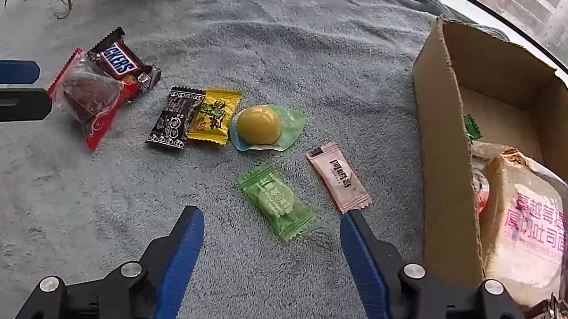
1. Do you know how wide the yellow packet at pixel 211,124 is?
Around 0.9 in across.
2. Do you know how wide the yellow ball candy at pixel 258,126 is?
Around 1.1 in across.
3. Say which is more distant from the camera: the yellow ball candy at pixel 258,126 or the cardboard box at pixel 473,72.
It would be the cardboard box.
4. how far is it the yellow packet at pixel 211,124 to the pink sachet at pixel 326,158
Close to 3.0 in.
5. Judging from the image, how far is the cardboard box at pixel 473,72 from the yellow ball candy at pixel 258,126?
Roughly 7.8 in.
